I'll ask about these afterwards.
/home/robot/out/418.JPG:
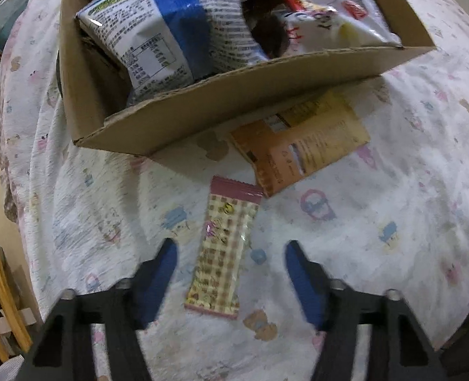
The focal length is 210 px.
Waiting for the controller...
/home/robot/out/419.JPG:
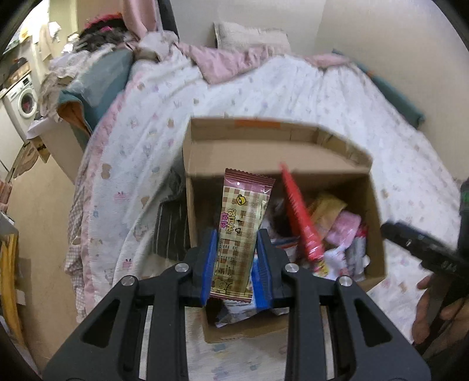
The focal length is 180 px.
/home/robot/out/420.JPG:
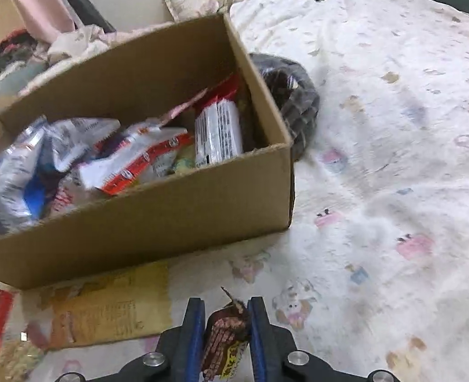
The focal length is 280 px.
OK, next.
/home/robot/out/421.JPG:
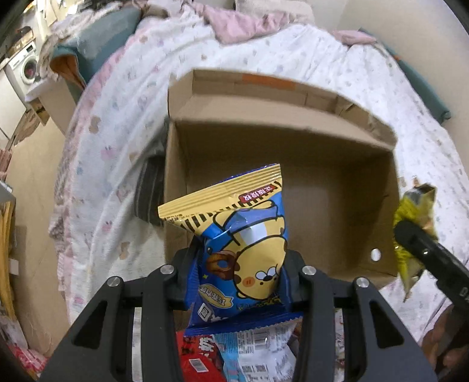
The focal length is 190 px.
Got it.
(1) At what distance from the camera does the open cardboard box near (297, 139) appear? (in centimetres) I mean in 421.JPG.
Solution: 17.9 centimeters
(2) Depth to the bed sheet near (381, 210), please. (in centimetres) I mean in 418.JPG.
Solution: 13.8 centimeters
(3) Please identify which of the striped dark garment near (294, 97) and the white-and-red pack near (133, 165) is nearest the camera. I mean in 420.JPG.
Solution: the white-and-red pack
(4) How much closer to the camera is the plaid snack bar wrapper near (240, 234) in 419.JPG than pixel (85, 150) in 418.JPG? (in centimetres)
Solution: 3.5 centimeters
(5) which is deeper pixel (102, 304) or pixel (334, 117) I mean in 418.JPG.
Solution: pixel (334, 117)
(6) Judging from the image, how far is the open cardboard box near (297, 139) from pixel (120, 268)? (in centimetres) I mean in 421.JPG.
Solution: 27.5 centimeters
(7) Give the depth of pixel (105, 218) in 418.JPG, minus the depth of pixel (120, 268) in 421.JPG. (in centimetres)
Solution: -5.8 centimeters
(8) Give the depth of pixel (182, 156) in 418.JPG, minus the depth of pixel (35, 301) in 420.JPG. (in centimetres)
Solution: -4.0 centimeters
